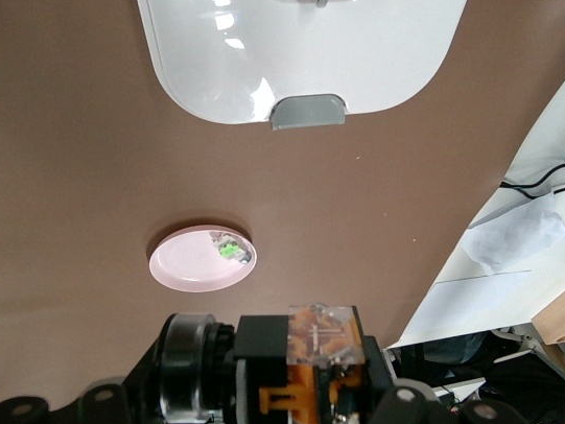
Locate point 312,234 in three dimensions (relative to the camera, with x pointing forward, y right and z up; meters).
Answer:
(0.723, 0.055, -0.040)

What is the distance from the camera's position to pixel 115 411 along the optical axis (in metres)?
0.105

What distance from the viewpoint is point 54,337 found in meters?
0.811

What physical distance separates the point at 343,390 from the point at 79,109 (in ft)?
1.489

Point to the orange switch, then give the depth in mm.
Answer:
(322,370), 116 mm

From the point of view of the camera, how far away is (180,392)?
0.399 ft

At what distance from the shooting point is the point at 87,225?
59.6cm

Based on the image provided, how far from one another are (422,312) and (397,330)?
0.096 m

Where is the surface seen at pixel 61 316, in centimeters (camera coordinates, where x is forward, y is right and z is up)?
(76.1, -41.4, -19.7)

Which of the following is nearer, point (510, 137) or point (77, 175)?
point (77, 175)

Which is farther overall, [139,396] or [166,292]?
[166,292]

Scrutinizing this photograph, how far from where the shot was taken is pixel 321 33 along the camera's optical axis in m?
0.293

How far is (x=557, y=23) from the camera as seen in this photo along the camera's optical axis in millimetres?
493

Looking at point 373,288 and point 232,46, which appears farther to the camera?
point 373,288

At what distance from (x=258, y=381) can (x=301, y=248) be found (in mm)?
629

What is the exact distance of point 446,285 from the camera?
99.5 cm

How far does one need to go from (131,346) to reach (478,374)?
175.1cm

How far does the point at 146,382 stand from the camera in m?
0.123
